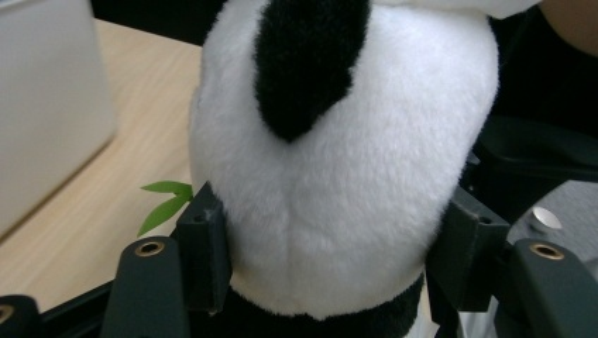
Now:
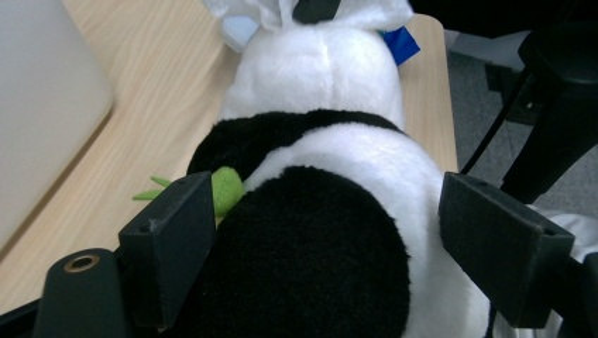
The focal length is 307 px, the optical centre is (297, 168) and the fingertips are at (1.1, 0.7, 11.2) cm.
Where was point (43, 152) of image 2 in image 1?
[45, 166]
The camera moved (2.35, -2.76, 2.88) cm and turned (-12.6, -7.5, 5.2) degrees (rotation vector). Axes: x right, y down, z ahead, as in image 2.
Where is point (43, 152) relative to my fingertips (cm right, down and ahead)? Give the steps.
Same point in image 1: (45, 166)
Lens distortion: small
Corrected for the turn = (45, 166) rotated by (12.6, 7.5, -5.2) degrees = (100, 120)
Disparity in x = 100 − 43 = 57 px
Pixels from centre = 100 − 297 = -197 px
Depth = (focal length × move right − pixels from centre × move ahead) / disparity = (307 × 2.35 − (-197) × 2.88) / 57 = (721.45 − (-567.36)) / 57 = 1288.81 / 57 = 22.6 cm
Right of the camera ≈ -19.0 cm
Down from the camera ≈ -1.2 cm
Offset = (right, down, depth) − fingertips = (-19.0, -1.2, 22.6) − (1.1, 0.7, 11.2) = (-20.1, -1.9, 11.4) cm
If I closed now, would that point be between the fingertips? no
